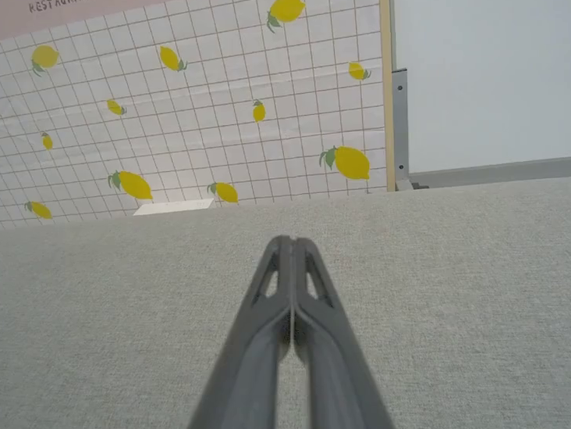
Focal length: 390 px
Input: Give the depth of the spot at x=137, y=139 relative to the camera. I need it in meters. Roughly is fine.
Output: 0.98 metres
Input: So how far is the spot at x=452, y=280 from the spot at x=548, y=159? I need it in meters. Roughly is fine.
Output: 0.97 metres
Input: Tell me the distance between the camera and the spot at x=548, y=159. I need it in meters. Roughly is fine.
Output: 1.03 metres
